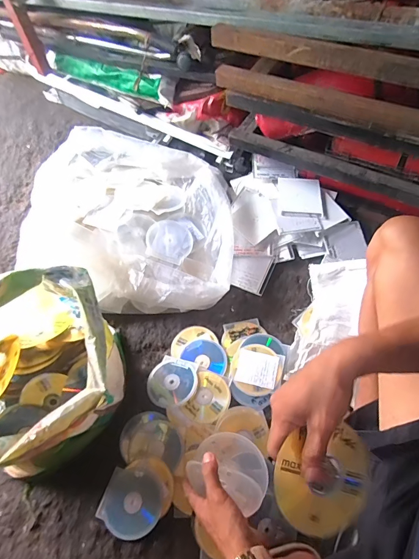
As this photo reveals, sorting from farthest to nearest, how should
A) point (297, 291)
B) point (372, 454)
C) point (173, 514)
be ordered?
1. point (297, 291)
2. point (173, 514)
3. point (372, 454)

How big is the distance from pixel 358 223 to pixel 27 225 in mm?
919

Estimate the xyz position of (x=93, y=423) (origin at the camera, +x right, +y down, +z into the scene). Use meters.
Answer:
(-0.223, 0.276, 0.677)

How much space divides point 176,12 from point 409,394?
0.99m

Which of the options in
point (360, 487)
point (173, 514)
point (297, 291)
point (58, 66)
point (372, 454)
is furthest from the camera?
point (58, 66)

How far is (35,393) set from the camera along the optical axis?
683 millimetres

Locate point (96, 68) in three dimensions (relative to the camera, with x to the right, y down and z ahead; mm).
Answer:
(-361, -677, 1163)

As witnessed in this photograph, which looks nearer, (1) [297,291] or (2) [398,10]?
(2) [398,10]

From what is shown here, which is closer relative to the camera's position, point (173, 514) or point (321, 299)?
point (173, 514)

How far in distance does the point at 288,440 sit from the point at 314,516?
0.260 feet

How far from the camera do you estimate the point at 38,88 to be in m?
1.45

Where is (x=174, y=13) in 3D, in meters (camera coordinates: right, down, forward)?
(-0.086, -0.661, 0.897)

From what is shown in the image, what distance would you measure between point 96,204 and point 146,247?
0.627 feet

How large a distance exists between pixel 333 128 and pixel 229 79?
297 millimetres

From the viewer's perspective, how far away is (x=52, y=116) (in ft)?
4.58

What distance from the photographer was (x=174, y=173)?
1051 mm

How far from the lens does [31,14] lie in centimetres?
112.9

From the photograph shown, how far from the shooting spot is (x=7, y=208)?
1.16m

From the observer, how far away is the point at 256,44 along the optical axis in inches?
32.38

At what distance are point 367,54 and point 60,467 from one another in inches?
40.69

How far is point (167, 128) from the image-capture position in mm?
1201

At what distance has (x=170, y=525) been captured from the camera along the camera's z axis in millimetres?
694

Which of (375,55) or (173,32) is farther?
(173,32)
